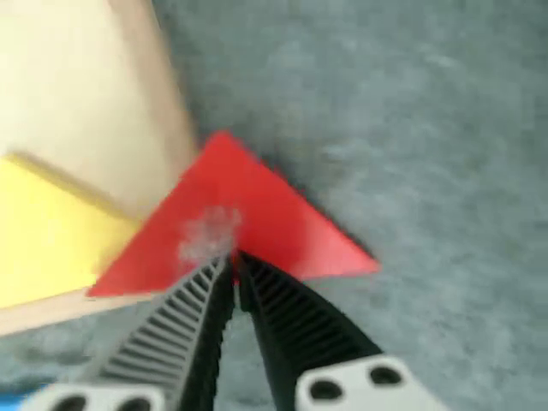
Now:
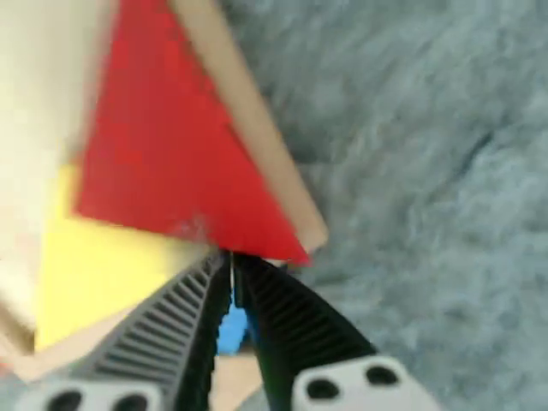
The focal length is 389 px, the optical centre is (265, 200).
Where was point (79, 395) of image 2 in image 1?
on the gripper
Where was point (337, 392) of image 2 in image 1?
on the gripper
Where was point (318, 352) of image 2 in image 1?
on the gripper
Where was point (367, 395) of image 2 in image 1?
on the gripper
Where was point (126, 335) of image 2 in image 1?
on the gripper
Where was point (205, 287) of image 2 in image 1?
on the gripper
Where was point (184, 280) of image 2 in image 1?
on the gripper
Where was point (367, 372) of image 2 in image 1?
on the gripper
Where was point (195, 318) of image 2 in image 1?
on the gripper
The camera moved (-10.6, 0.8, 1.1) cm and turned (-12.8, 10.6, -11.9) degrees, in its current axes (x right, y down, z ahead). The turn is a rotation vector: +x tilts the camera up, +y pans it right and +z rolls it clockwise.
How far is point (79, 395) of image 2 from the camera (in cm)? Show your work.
In image 1: it moves with the camera, so can't triangulate
Depth by eye ~ 6.9 cm
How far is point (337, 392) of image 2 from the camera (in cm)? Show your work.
In image 1: it moves with the camera, so can't triangulate
Depth by eye ~ 7.1 cm
